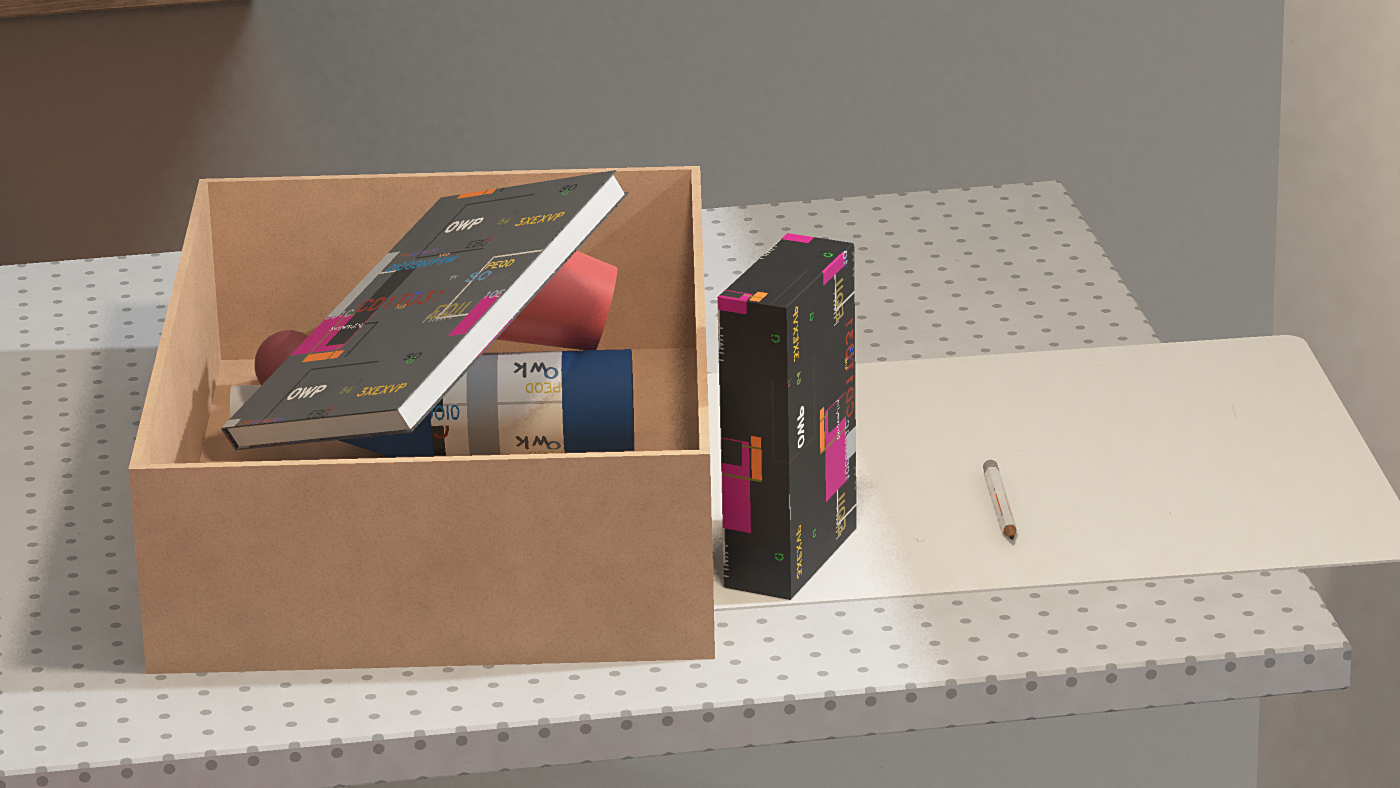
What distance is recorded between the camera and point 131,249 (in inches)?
171.98

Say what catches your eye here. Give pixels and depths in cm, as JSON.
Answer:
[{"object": "box", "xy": [787, 414], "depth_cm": 230.0}]

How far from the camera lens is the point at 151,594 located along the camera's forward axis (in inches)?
89.44

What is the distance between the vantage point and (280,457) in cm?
252.2

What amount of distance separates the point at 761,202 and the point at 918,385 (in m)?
1.859

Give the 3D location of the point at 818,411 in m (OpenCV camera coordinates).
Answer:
(0.064, 0.009, 2.340)

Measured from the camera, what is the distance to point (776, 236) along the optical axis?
2813mm

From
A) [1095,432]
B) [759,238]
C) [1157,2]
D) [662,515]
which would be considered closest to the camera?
[662,515]

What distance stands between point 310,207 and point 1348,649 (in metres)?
0.701

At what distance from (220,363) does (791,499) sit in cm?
47.3

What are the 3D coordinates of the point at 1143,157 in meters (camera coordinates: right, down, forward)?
(0.462, -0.247, 4.531)

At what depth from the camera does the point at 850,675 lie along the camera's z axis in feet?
7.456

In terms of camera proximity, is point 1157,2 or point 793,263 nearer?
point 793,263

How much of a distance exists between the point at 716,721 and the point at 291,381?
325 mm

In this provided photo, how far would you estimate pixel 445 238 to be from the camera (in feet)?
8.059

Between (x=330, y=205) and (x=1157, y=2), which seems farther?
(x=1157, y=2)

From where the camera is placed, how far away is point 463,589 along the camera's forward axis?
2.273 meters

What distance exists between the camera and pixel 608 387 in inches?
97.67
